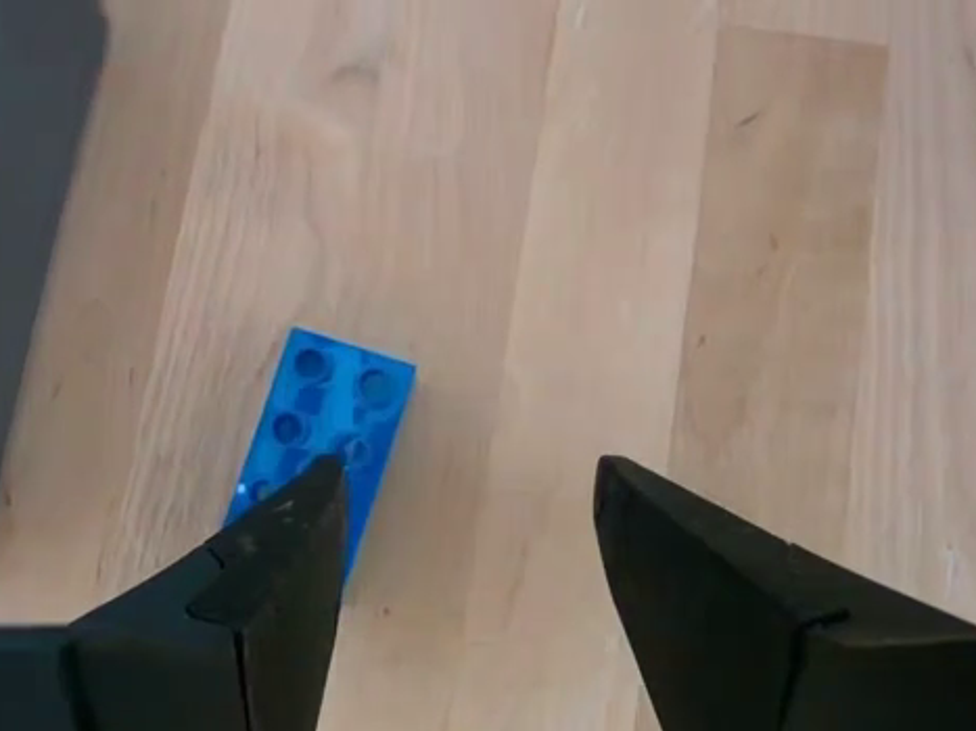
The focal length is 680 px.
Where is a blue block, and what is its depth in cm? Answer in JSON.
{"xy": [324, 435], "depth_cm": 15.7}
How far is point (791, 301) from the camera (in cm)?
18.0
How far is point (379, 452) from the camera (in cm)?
15.9
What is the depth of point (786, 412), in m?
0.177
